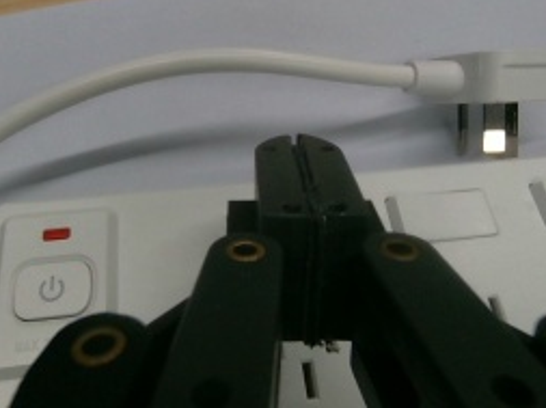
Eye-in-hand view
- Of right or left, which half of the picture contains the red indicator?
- left
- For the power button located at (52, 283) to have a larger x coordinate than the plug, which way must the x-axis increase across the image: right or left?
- left
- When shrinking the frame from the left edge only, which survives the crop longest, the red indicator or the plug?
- the plug
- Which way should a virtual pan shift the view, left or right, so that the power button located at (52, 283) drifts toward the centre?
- left
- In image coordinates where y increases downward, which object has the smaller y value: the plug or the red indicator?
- the plug
